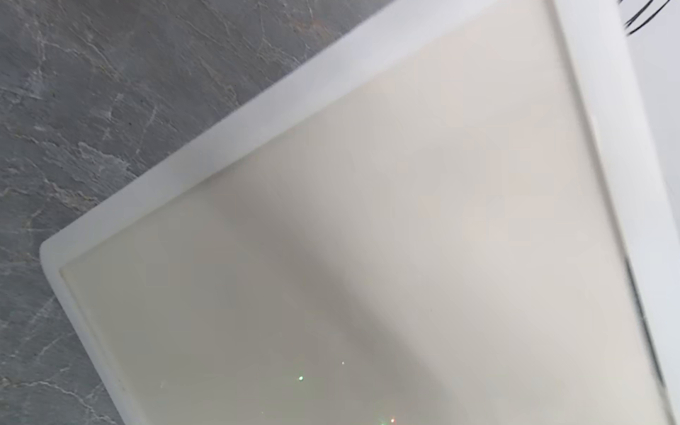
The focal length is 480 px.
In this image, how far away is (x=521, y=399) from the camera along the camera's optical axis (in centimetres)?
11.0

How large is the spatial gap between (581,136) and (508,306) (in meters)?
0.040

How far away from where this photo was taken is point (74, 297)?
0.685ft

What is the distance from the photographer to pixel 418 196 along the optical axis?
0.381 ft

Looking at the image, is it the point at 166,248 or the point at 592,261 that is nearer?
the point at 592,261

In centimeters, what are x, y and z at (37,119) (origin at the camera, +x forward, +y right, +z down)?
(23.0, -12.4, -3.4)

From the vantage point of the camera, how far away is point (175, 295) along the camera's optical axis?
0.562 ft

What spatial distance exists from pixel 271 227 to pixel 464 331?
6.2cm

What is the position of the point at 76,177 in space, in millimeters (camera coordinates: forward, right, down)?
(232, -112, -12)

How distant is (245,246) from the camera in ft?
0.488

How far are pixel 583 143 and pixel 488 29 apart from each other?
0.030 m

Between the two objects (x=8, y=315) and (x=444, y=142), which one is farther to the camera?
(x=8, y=315)

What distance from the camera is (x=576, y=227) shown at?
0.316 feet

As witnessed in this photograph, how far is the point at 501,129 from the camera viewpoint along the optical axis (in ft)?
0.335

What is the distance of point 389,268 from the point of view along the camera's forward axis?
124 millimetres

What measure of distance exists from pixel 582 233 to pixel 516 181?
1.8 cm

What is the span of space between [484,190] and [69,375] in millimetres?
189

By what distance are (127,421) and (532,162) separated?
7.79 inches

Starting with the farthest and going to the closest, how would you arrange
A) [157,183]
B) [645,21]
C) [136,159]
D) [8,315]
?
[645,21] > [136,159] > [8,315] > [157,183]

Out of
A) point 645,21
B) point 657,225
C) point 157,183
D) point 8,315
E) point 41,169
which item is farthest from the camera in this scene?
point 645,21

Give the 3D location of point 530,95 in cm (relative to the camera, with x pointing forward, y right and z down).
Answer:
(9.7, 4.0, -2.2)

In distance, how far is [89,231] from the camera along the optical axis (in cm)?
19.1
